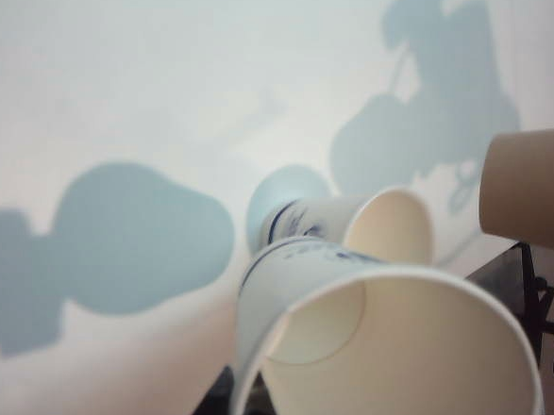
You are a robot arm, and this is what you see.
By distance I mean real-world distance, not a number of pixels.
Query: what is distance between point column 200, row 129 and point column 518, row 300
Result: 217.9 centimetres.
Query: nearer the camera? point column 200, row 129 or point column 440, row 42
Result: Point column 200, row 129.
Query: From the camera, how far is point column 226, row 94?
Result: 24.8 centimetres.
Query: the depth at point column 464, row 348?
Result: 11.9 centimetres.
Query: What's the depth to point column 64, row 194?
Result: 20.4 centimetres.
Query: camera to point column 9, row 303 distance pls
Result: 19.5 centimetres.
